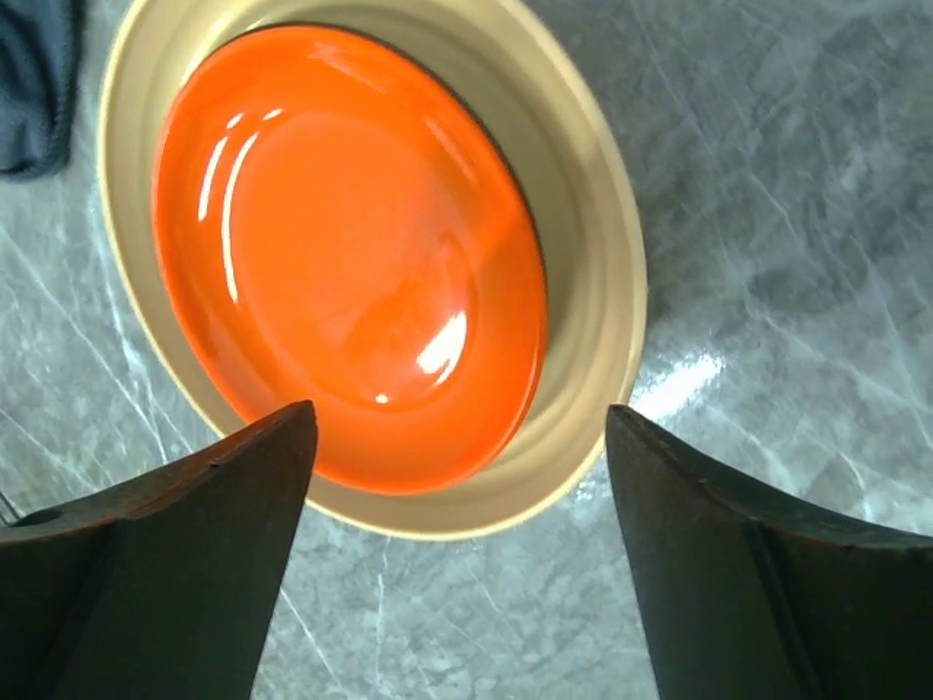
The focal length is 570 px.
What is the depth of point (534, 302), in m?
0.148
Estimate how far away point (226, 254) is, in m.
0.201
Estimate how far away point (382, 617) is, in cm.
29.7
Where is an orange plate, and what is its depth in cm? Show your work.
Location: (352, 258)
Edge pixels: (230, 42), (470, 475)
Size in the image = sqrt((470 - 230)^2 + (475 - 42)^2) = 495 px
Real size: about 14.2 cm
Distance from the camera = focal length * real size / size in the image = 570 * 14.2 / 495 = 16.4 cm
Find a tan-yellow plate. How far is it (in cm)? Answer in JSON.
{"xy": [490, 50], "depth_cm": 15.2}
